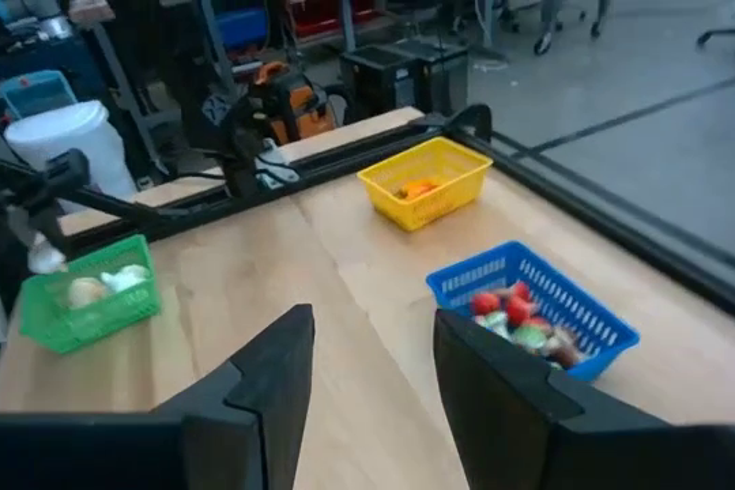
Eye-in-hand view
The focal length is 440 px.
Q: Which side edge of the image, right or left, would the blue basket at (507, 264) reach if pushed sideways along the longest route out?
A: Left
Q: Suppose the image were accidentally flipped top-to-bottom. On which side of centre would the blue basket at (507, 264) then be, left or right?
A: Right
